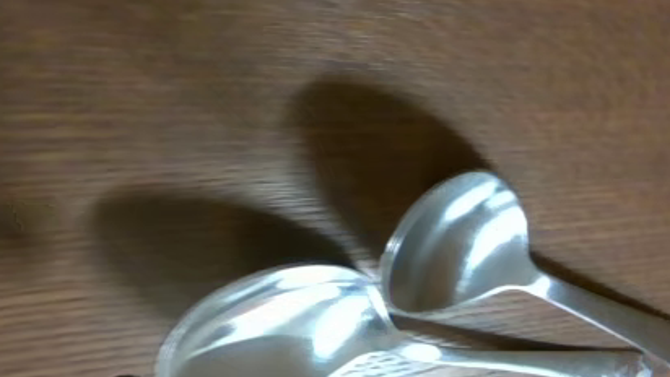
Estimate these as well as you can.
Question: Give me the range from the camera to point (496, 343). Use metres. Roughly is fine. Number only.
Answer: 0.17

Question: Could you tell me how far apart point (496, 343) and point (49, 314) really are? Use metres. Roughly is fine. Number only.
Answer: 0.13

Question: What's nearer the camera in this picture, point (5, 231) or point (283, 355)?
Answer: point (5, 231)

Question: what's the real distance point (31, 216) to point (69, 374)
Use metres. Roughly is fine. Number only.
Answer: 0.04

Question: Along the viewing direction, how far away is point (225, 0)? Use metres. Roughly is fine. Number only.
Answer: 0.11

Question: How far does point (49, 314) lie from the point of view of this shot? Use metres. Roughly is fine. Number only.
Answer: 0.11

